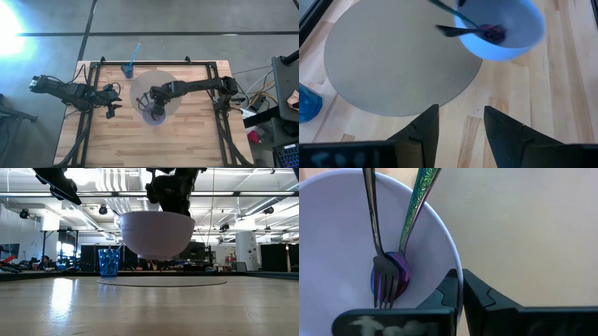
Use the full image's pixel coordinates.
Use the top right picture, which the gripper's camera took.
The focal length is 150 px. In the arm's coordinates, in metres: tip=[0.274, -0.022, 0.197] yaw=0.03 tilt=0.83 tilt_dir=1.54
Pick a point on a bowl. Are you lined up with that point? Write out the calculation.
Bowl: at (504, 28)
Spot straight below the gripper: (449, 143)
Offset right in the image ≈ 0.102 m
Offset up in the image ≈ 0.200 m
Image right, in the arm's axes = (cos(yaw), sin(yaw)) = (cos(0.03), sin(0.03)) = (1.000, 0.030)
Image up, in the arm's axes = (-sin(yaw), cos(yaw)) = (-0.030, 1.000)
Move = offset right × image right + offset up × image up = 0.102 × (1.000, 0.030) + 0.200 × (-0.030, 1.000) = (0.096, 0.203) m
Goal = tip + move = (0.274, -0.022) + (0.096, 0.203) = (0.370, 0.181) m
Distance to move = √(0.096² + 0.203²) = 0.225 m
Lined up (within 0.02 m)? 0.225 ≥ 0.02, so no
